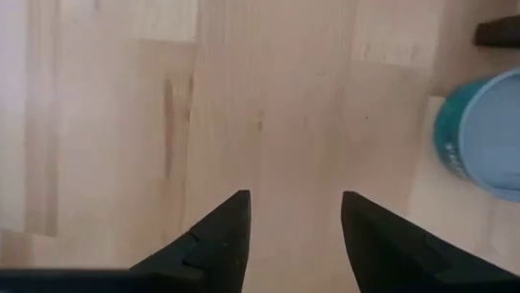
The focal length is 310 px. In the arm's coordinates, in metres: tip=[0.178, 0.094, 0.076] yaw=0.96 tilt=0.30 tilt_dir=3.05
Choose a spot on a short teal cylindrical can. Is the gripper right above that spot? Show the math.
Short teal cylindrical can: at (511, 135)
Spot straight below the gripper: (302, 174)
Error right in the picture ≈ 0.103 m
Error up in the picture ≈ 0.022 m
Picture right, in the arm's axes = (cos(yaw), sin(yaw)) = (cos(0.96), sin(0.96)) = (0.574, 0.819)
Picture up, in the arm's axes = (-sin(yaw), cos(yaw)) = (-0.819, 0.574)
Move = error right · picture right + error up · picture up = 0.103 · (0.574, 0.819) + 0.022 · (-0.819, 0.574) = (0.041, 0.097) m
Target = tip + move = (0.178, 0.094) + (0.041, 0.097) = (0.219, 0.191) m
Distance to move = √(0.041² + 0.097²) = 0.105 m
Lined up (within 0.02 m)? 0.105 ≥ 0.02, so no
